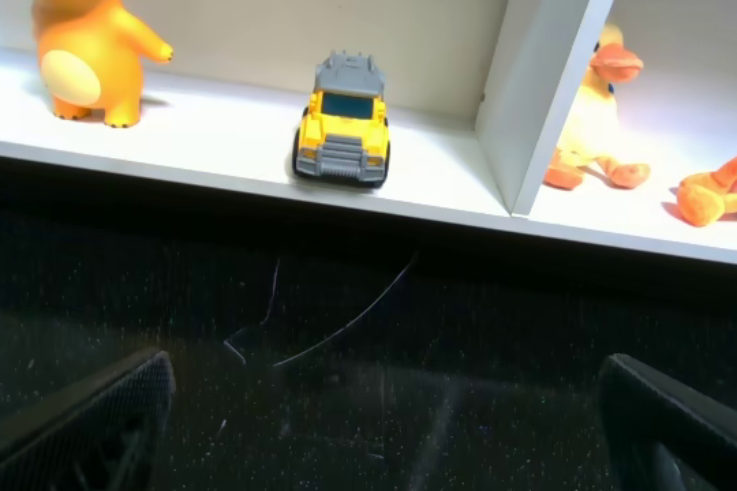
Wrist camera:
**For a two-finger grasp, how wide is the toy truck, in mm? Reply in plain English.**
A grasp on the toy truck requires a jaw opening of about 51 mm.

**Which has the lower depth value, the yellow duck plush or the toy truck? Reply in plain English.**
In the depth comparison of the yellow duck plush and the toy truck, the closer one is the toy truck.

